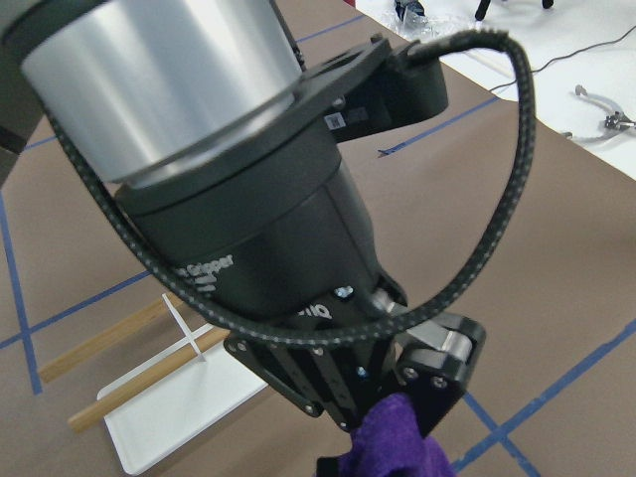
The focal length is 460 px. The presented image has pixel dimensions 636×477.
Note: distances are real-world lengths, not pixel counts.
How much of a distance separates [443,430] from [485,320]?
137 millimetres

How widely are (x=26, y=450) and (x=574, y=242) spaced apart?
68.4 centimetres

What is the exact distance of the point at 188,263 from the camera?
14.5cm

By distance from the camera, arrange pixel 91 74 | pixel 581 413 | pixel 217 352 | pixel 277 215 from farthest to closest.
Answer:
pixel 217 352
pixel 581 413
pixel 277 215
pixel 91 74

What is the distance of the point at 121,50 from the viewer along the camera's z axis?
11.4 cm

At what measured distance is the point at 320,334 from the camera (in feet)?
0.48

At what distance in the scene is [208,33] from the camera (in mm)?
118

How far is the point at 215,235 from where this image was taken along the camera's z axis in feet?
0.45

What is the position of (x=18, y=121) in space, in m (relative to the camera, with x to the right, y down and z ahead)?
(-0.117, -0.045, 0.178)

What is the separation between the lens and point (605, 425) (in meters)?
0.45

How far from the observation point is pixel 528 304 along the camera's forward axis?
0.54m

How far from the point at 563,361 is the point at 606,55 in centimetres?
83.7

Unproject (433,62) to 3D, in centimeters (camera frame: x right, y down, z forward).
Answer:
(4.4, -6.7, 17.7)

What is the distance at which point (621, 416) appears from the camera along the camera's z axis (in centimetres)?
44.8

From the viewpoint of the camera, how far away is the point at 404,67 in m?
0.18

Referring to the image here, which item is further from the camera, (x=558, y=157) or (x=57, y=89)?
(x=558, y=157)

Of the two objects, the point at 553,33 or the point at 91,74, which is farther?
the point at 553,33

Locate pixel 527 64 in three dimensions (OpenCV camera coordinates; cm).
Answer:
(6.8, -5.6, 14.9)

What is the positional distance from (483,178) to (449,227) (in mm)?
108

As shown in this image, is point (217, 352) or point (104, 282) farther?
point (104, 282)

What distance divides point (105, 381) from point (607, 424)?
0.54 m

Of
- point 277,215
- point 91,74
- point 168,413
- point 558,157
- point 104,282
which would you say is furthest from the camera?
point 558,157
